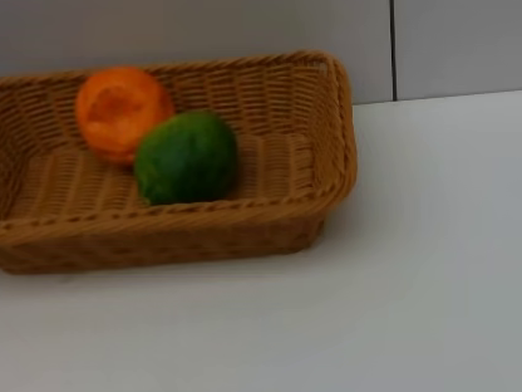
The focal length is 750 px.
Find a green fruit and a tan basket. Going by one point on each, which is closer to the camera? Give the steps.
Green fruit: pixel (186, 160), depth ≈ 52.7 cm
Tan basket: pixel (298, 99), depth ≈ 63.0 cm
Comparison: 52.7 < 63.0
Closer to the camera: green fruit
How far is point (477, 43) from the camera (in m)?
0.647
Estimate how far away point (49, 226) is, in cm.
48.0
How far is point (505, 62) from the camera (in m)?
0.662
